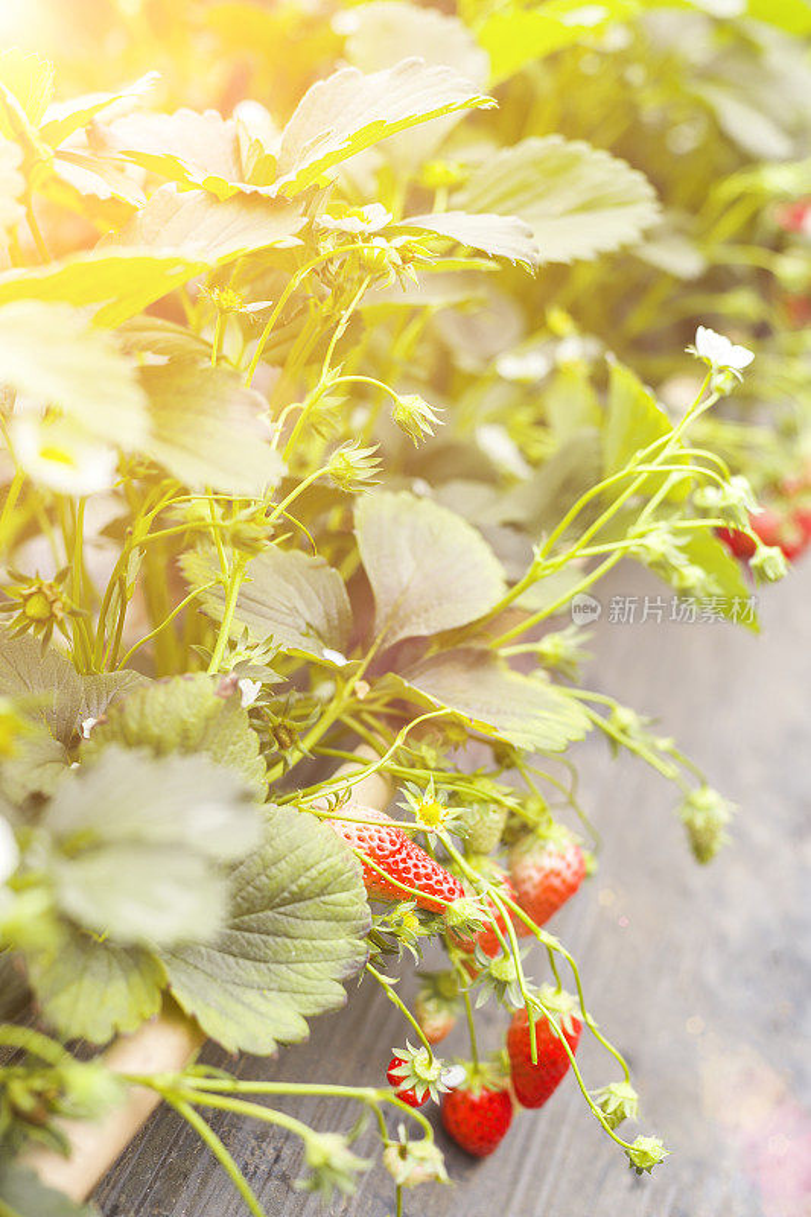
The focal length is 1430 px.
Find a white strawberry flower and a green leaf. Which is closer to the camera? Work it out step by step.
White strawberry flower: pixel (61, 455), depth ≈ 32.0 cm
Green leaf: pixel (279, 940), depth ≈ 39.5 cm
Depths: 32.0 < 39.5
Closer to the camera: white strawberry flower
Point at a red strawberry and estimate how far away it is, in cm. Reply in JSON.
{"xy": [396, 861], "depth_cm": 43.0}
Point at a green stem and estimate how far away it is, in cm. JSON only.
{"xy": [228, 610], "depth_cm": 40.8}
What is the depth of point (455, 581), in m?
0.490
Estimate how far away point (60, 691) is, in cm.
40.6
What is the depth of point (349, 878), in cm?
39.9
